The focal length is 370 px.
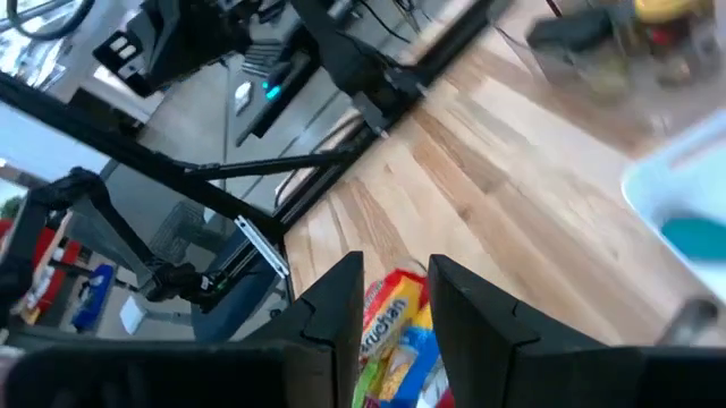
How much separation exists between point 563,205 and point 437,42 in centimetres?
44.8

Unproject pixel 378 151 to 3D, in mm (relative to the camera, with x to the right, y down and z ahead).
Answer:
(28, -107, 706)

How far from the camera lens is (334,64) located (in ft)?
2.058

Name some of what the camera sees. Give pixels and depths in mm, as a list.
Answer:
- tray (681, 194): 316 mm

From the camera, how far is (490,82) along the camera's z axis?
581 millimetres

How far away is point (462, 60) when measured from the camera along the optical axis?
0.660 meters

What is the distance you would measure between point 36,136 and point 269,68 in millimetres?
3600

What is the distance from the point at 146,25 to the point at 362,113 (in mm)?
490

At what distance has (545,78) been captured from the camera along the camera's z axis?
509mm

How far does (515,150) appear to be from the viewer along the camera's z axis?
486 mm

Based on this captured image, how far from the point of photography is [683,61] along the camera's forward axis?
352 millimetres

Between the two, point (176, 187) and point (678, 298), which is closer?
point (678, 298)

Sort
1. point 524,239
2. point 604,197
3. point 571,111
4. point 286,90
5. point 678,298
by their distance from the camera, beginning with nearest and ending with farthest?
point 678,298 → point 604,197 → point 524,239 → point 571,111 → point 286,90

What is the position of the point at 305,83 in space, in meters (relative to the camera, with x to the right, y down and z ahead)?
(-0.173, -0.371, 1.102)

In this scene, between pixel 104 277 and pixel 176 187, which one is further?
pixel 104 277

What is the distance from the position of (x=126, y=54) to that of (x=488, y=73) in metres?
0.500

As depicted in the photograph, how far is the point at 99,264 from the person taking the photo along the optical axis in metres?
3.386

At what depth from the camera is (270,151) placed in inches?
133.57
